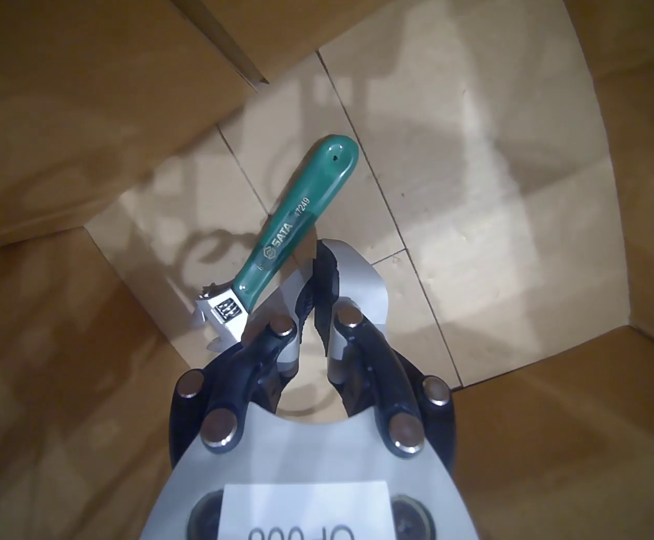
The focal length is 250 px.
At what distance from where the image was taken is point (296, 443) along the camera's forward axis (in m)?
0.08

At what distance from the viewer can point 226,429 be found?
0.07m

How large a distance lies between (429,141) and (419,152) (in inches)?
0.66

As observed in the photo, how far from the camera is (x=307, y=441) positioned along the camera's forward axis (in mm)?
77

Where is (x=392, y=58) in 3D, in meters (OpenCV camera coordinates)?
(0.073, -0.236, 0.258)

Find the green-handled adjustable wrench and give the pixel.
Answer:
(290, 224)

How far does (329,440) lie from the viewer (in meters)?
0.08

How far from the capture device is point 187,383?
0.09 m

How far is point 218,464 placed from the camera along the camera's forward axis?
7.1 cm

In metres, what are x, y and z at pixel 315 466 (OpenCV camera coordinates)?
(-0.004, 0.058, 0.073)

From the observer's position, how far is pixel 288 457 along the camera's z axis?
74 mm

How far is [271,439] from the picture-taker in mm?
76
